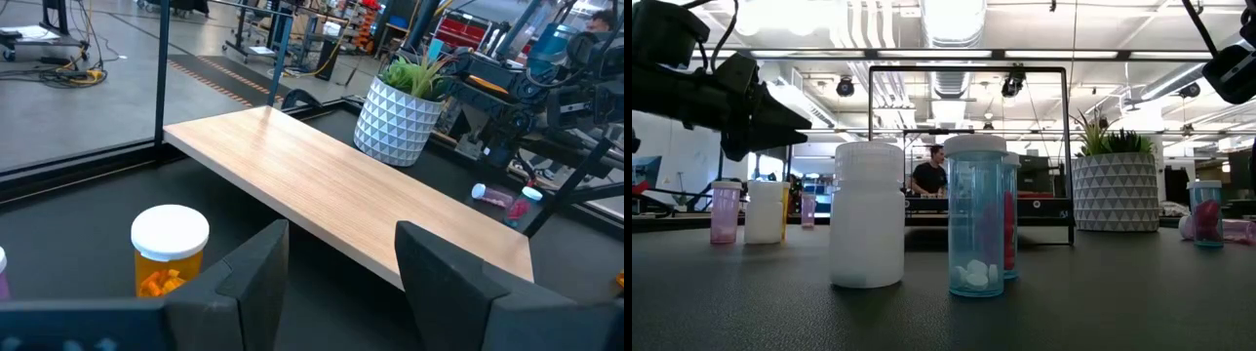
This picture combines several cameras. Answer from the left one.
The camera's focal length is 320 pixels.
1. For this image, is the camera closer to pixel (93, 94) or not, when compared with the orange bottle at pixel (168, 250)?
Nope.
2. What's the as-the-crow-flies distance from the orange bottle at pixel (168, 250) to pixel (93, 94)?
I'd say 2.090 meters.
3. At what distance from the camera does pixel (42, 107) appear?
Close to 1.576 meters.
